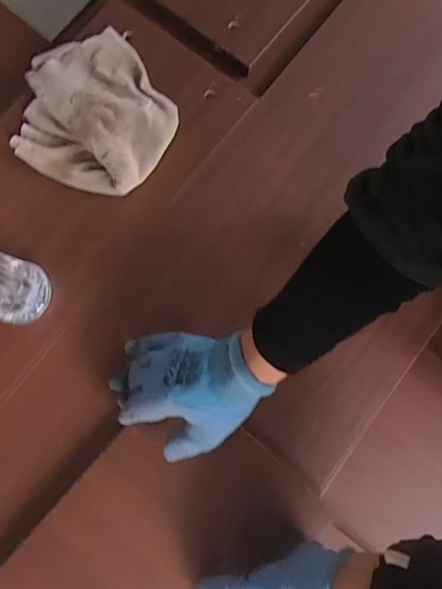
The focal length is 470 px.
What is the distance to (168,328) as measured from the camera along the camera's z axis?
54.3 cm

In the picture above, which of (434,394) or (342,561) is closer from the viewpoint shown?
(342,561)

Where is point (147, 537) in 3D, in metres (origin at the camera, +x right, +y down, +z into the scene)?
(-0.075, 0.250, 0.482)

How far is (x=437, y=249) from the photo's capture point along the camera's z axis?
0.982 feet

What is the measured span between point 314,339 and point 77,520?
30.4cm

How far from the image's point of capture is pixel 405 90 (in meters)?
0.578

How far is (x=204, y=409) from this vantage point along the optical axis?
417 mm

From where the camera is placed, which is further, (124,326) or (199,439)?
(124,326)

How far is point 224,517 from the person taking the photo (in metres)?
0.495

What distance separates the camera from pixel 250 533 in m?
0.491

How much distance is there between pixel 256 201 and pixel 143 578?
418 mm

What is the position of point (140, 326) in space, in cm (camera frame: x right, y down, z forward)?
(-9.3, 3.7, 54.0)

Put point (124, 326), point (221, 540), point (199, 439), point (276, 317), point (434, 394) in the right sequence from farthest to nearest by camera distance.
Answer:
point (434, 394)
point (124, 326)
point (221, 540)
point (199, 439)
point (276, 317)

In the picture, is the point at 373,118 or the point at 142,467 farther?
the point at 373,118

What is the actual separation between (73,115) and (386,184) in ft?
1.293

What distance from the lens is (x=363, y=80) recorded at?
573 mm

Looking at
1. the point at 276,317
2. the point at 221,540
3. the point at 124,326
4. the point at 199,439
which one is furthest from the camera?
the point at 124,326

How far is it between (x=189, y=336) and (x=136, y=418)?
0.093 meters

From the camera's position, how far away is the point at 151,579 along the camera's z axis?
47.2 cm

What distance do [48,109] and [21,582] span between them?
50.7 centimetres

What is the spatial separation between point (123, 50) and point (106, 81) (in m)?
0.043

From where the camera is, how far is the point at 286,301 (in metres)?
0.390

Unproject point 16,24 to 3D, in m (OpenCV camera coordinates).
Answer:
(-0.288, -0.379, 0.658)
